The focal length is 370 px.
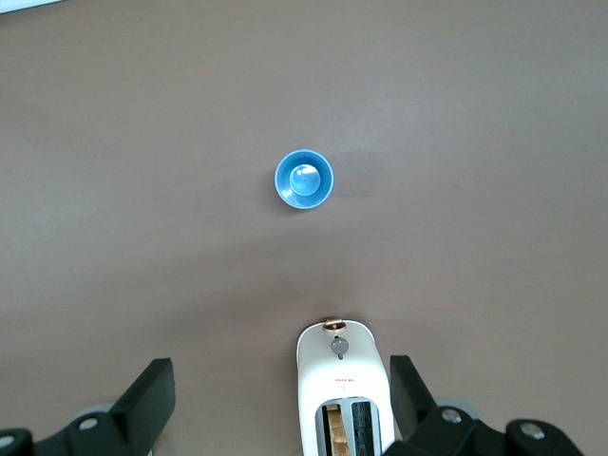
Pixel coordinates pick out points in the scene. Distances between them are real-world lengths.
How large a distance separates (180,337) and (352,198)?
397mm

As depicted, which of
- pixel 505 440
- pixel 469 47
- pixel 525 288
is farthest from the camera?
pixel 525 288

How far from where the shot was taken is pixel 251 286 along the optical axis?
647mm

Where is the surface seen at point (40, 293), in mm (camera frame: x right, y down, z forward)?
(-479, 115, 655)

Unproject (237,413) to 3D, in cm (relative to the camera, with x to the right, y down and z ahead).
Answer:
(-12.7, 34.3, 68.0)

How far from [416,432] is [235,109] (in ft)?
1.92

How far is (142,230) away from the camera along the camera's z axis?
0.64 metres

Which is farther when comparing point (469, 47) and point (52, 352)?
point (52, 352)

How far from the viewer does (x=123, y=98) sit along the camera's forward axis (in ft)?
2.00

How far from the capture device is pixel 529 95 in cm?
59.3

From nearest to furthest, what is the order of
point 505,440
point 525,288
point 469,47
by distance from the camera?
point 505,440, point 469,47, point 525,288

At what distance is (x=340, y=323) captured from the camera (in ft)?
2.04

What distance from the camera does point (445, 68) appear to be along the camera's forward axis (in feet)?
1.94

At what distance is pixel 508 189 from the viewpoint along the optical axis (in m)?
0.61

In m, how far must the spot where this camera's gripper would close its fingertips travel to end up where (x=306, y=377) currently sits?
0.40

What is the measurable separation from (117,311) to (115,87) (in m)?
0.39

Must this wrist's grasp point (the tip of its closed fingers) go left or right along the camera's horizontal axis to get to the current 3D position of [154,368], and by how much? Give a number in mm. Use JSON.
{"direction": "left", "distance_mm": 48}

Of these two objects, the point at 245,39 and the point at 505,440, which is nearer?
the point at 505,440

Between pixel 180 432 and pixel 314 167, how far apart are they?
0.55 m

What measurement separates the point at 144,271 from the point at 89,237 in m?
0.11

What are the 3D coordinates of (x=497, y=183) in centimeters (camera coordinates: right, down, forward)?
(32.0, -7.7, 61.3)

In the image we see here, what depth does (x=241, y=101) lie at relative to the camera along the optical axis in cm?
60.6

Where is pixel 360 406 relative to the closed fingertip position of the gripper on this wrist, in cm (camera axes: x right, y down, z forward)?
(9.0, 19.8, 37.0)

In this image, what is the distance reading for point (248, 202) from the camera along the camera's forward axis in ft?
2.06

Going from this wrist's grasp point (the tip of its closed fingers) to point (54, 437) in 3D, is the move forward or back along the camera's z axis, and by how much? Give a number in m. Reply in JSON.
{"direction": "back", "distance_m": 0.056}

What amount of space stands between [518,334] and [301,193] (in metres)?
0.46

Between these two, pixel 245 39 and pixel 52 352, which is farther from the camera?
pixel 52 352
